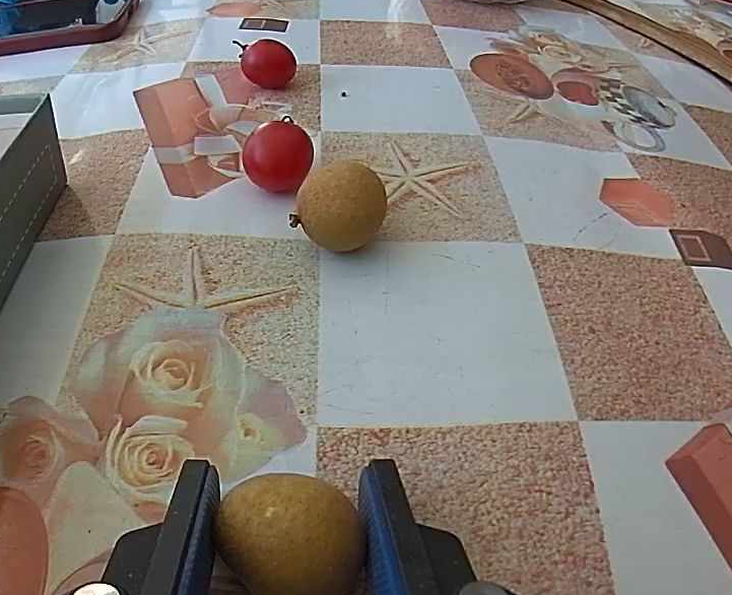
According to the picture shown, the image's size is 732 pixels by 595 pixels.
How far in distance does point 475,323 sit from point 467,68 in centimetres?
16.8

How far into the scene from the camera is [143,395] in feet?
0.455

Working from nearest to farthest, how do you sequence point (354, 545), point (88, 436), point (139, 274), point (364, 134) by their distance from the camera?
point (354, 545) < point (88, 436) < point (139, 274) < point (364, 134)

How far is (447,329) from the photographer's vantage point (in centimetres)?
16.2

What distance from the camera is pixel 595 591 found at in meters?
0.113

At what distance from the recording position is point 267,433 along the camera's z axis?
0.135 m

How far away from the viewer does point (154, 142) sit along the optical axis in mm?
218

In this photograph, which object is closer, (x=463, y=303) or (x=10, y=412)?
(x=10, y=412)

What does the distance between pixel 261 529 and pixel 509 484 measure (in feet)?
0.194

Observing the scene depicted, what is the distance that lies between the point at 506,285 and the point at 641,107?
0.554ft

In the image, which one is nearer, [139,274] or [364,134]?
[139,274]

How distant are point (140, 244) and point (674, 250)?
17.6 centimetres

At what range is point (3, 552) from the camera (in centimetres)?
10.6

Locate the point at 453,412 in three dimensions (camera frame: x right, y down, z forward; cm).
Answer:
(2.1, 2.7, 14.4)

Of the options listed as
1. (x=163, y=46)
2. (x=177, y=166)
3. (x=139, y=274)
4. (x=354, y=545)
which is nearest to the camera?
(x=354, y=545)

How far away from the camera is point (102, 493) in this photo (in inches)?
4.69

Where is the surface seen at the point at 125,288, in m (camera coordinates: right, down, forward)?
(-0.066, -0.003, 0.163)

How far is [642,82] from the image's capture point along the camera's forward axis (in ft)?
0.995

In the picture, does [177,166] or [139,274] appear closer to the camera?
[139,274]

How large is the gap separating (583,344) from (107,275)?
0.439 feet

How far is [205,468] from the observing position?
0.109 meters

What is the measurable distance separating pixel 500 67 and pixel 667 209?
11.9 cm

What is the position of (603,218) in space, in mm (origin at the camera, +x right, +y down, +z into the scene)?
(84, -28, 207)
